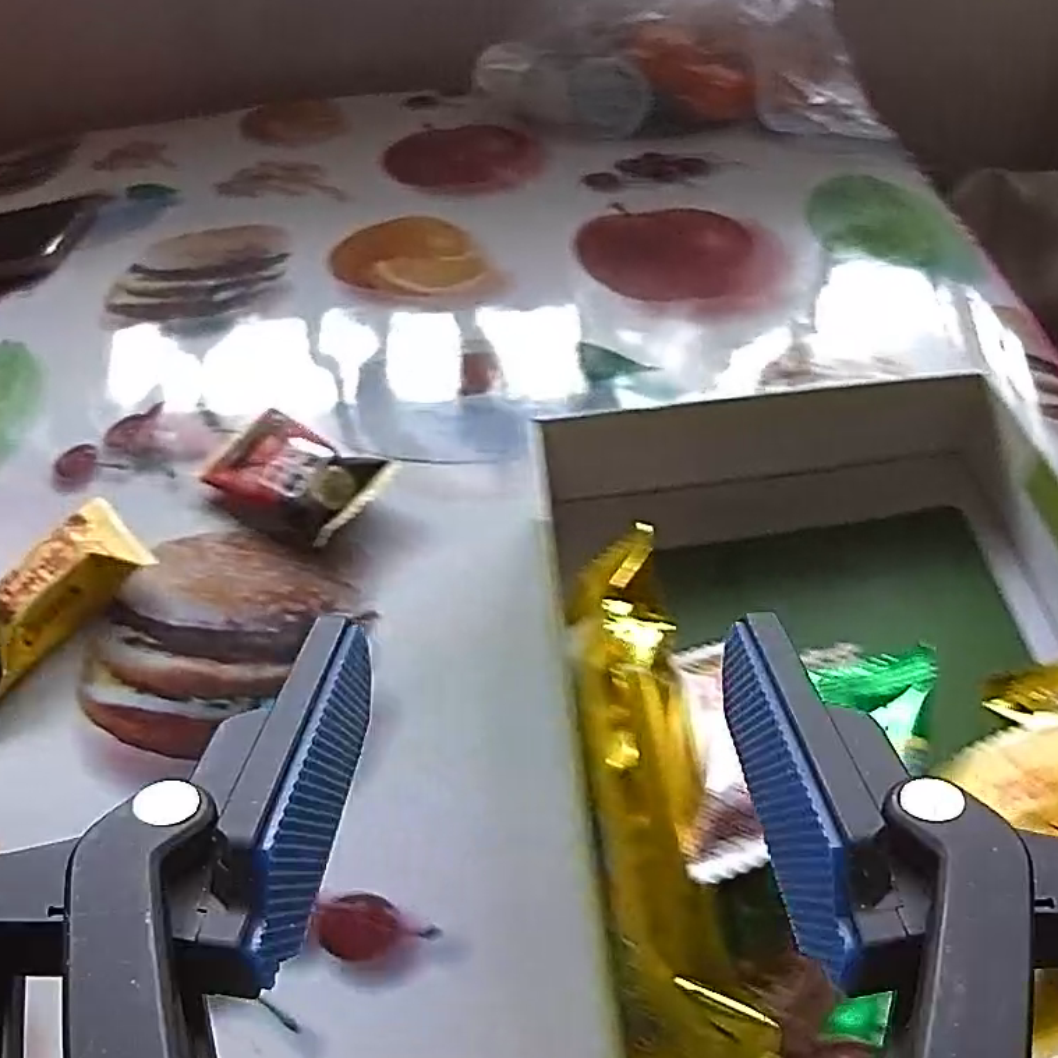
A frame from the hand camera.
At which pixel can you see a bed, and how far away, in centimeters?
I can't answer that: there isn't a bed in the photo.
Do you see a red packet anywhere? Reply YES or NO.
YES
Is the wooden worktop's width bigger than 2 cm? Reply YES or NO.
This photo doesn't show any wooden worktop.
